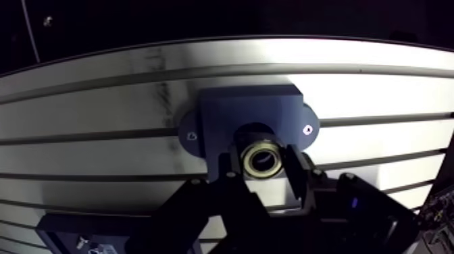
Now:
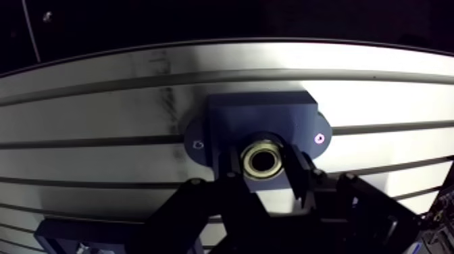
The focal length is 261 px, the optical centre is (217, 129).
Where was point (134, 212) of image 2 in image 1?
[132, 205]
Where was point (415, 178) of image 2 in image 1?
[406, 170]
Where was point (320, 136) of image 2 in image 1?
[308, 128]
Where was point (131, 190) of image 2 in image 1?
[129, 183]
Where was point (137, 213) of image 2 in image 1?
[135, 205]
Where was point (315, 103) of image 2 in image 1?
[300, 94]
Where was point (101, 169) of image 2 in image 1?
[100, 162]
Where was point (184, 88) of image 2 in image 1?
[178, 83]
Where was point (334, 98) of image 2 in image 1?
[322, 91]
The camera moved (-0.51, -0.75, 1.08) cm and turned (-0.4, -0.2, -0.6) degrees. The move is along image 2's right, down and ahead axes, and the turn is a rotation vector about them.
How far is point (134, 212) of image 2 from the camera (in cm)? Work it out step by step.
In image 1: (132, 205)
Lens distortion: too large to triangulate
Estimated depth ~ 25.2 cm
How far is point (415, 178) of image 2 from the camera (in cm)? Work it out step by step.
In image 1: (406, 170)
Lens distortion: too large to triangulate
Estimated depth ~ 23.5 cm
